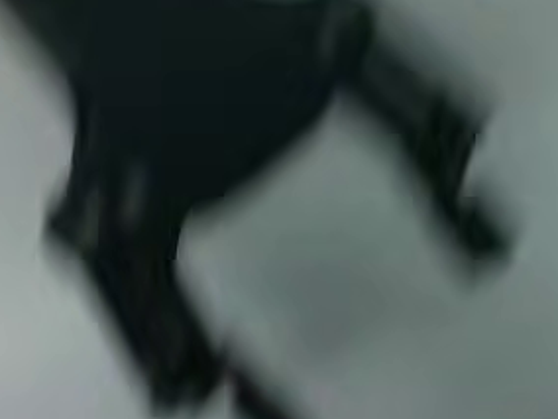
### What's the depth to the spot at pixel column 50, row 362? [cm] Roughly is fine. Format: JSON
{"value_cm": 35}

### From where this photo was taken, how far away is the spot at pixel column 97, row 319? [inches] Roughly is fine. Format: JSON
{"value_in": 14}

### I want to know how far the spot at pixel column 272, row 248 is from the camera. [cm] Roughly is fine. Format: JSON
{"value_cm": 36}

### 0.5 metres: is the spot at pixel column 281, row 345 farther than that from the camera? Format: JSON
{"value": false}

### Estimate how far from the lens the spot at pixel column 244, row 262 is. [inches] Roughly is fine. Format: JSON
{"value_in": 14}

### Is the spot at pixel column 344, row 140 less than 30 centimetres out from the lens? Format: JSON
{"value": false}

